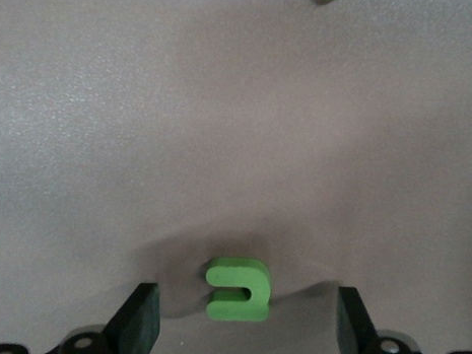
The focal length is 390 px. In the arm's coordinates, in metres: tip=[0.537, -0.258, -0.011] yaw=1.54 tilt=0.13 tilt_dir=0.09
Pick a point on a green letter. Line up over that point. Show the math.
Green letter: at (240, 288)
Going straight down, the gripper lands at: (247, 312)
Gap right in the image ≈ -0.002 m
Gap up in the image ≈ 0.015 m
Image right, in the arm's axes = (cos(yaw), sin(yaw)) = (cos(1.54), sin(1.54)) = (0.031, 1.000)
Image up, in the arm's axes = (-sin(yaw), cos(yaw)) = (-1.000, 0.031)
Move = gap right × image right + gap up × image up = -0.002 × (0.031, 1.000) + 0.015 × (-1.000, 0.031) = (-0.015, -0.002) m
New position = tip + move = (0.537, -0.258) + (-0.015, -0.002) = (0.522, -0.260) m
Length of the move = √((-0.015)² + (-0.002)²) = 0.015 m
Lined up to begin with (within 0.02 m)? 0.015 < 0.02, so yes
